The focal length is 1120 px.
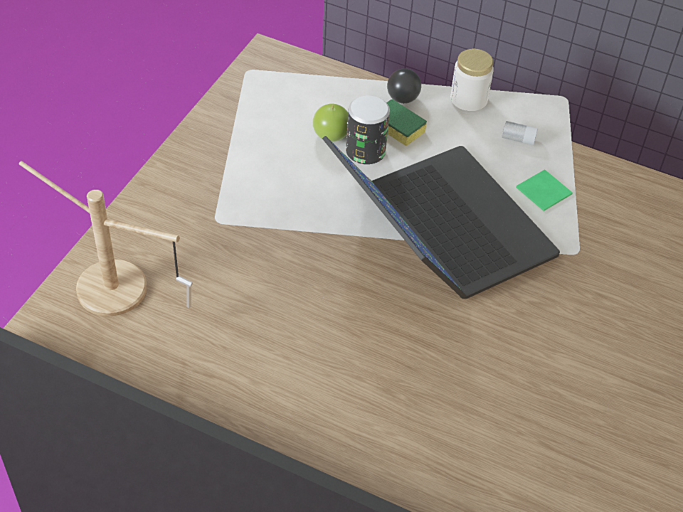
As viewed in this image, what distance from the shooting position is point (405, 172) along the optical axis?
2.034m

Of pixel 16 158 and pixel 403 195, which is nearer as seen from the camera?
pixel 403 195

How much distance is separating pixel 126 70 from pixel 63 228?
62.5 cm

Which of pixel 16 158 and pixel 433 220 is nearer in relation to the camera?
pixel 433 220

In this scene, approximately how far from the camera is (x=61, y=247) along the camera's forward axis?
281.0 cm

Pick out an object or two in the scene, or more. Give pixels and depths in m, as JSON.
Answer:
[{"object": "sponge", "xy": [404, 124], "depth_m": 2.093}, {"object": "ball", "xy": [404, 85], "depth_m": 2.123}]

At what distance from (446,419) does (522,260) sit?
34.5cm

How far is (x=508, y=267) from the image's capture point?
6.225 feet

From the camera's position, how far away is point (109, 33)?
3364 mm

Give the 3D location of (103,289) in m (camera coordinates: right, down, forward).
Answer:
(-0.388, 0.054, 1.829)

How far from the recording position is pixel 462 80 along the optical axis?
6.928ft

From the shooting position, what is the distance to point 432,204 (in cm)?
198.4

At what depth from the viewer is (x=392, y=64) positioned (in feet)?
8.716

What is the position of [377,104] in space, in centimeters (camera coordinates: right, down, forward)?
(6.4, -27.0, 200.4)

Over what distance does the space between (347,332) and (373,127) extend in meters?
0.394

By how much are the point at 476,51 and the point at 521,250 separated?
43.1 centimetres

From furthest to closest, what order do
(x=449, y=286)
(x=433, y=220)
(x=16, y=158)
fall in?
(x=16, y=158)
(x=433, y=220)
(x=449, y=286)

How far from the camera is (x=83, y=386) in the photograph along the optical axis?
5.302 feet
